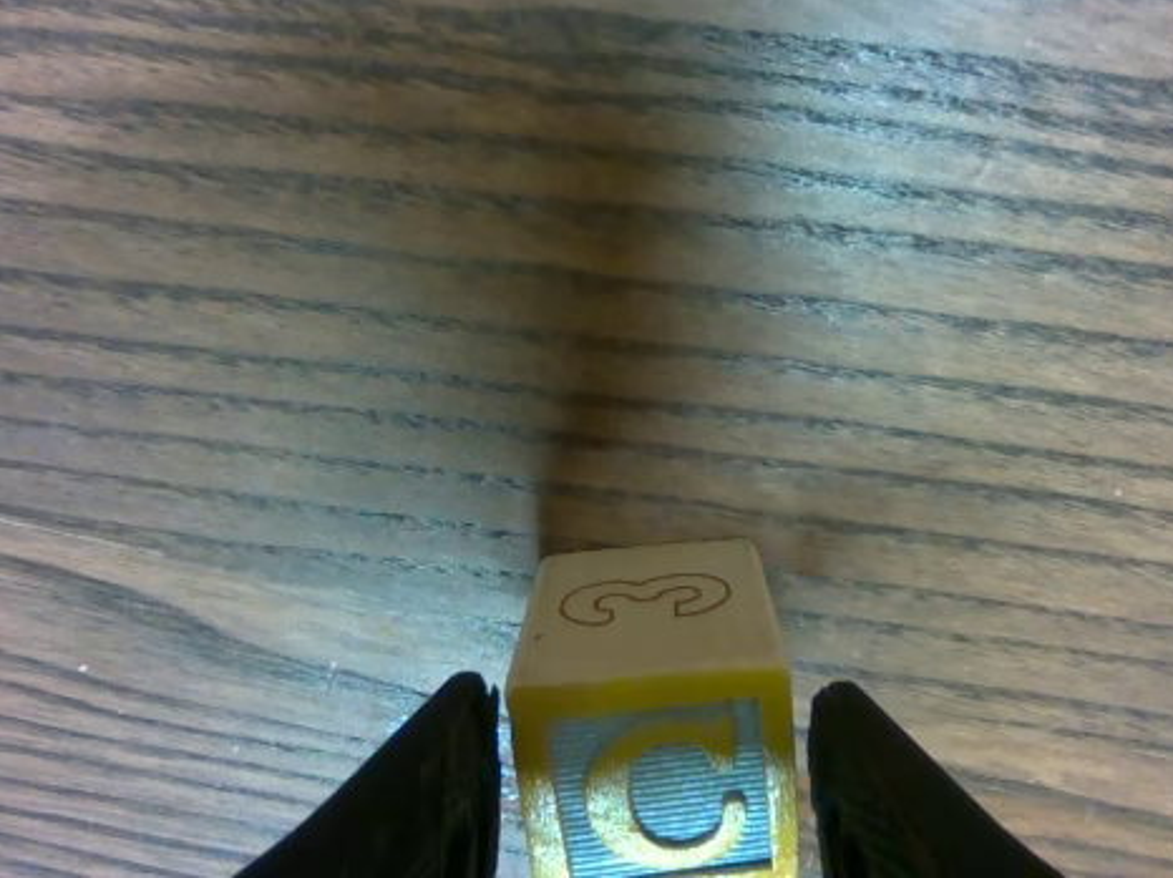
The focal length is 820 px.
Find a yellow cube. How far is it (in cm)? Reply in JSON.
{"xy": [650, 698], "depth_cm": 8.2}
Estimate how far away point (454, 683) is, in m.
0.087
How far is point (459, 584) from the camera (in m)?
0.112
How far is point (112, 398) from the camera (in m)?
0.103
